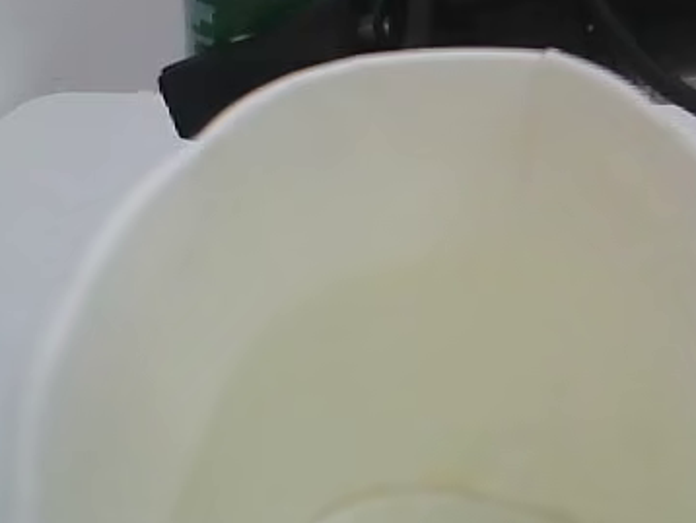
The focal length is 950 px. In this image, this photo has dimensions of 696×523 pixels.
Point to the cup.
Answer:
(440, 380)

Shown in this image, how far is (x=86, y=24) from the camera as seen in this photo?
28.73 inches

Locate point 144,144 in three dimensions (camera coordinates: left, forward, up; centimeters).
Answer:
(12.9, 61.9, 7.5)

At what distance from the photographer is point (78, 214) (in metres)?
0.547

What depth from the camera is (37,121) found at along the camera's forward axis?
0.671 m

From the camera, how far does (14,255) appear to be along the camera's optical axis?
513 mm

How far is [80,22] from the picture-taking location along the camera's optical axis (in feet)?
2.381

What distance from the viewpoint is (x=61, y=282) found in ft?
1.596

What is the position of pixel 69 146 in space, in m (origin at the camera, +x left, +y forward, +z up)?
(0.178, 0.627, 0.074)

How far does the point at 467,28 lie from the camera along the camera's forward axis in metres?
0.263

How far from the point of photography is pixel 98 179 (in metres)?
0.584
